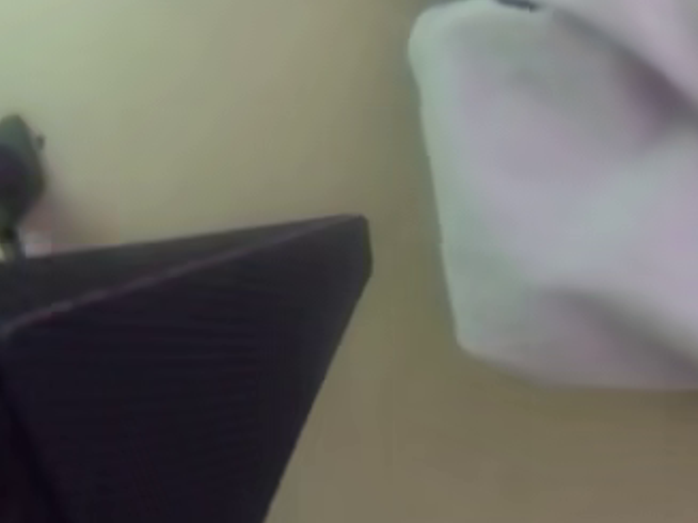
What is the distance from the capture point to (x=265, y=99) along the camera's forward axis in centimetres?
28.2

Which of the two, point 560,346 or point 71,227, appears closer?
point 560,346

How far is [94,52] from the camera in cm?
32.1

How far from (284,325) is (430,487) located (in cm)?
20.3

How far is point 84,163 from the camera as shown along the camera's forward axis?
33.1 cm

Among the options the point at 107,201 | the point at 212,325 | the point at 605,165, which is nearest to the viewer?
the point at 212,325

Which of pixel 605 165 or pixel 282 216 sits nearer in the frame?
pixel 605 165

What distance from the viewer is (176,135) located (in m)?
0.304

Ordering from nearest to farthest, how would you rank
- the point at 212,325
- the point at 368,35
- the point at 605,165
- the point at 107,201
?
the point at 212,325 < the point at 605,165 < the point at 368,35 < the point at 107,201

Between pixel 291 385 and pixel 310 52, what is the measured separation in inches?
7.84

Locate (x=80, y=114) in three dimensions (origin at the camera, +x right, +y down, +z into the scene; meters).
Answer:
(-0.130, -0.059, 0.329)

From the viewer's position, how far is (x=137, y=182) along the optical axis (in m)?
0.316

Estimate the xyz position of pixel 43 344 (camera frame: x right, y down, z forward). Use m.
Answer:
(-0.025, 0.008, 0.057)

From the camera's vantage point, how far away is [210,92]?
29.4cm

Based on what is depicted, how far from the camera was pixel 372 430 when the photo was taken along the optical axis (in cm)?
28.3

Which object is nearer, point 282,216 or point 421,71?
point 421,71

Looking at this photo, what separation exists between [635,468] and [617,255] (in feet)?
0.319

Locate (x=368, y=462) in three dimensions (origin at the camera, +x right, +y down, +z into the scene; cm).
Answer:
(0.3, 8.0, 28.6)

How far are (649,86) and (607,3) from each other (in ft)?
0.091

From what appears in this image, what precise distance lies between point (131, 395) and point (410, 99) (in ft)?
0.676

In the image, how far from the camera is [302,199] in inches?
11.04

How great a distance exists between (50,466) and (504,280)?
0.537 feet

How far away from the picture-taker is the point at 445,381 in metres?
0.267
